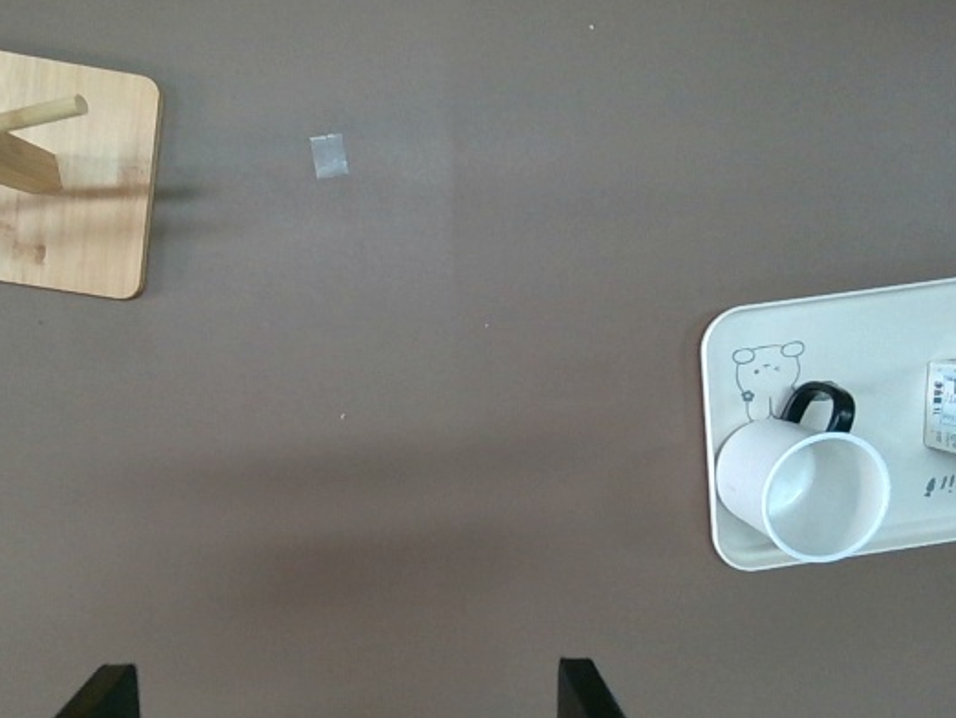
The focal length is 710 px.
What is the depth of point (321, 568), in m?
0.570
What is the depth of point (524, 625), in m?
0.587
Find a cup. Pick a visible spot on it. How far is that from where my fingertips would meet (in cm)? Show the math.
Where the fingertips would meet: pixel (353, 677), depth ≈ 16.4 cm
Cup: pixel (814, 491), depth ≈ 57.6 cm
Ahead = object depth − fingertip depth = 57.6 − 16.4 = 41.2 cm
Right of the fingertips ≈ 35.1 cm
Down from the fingertips ≈ 0.5 cm
Total distance = √(ahead² + right² + down²) = √(41.2² + 35.1² + 0.5²) = 54.1 cm
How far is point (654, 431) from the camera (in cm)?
57.0
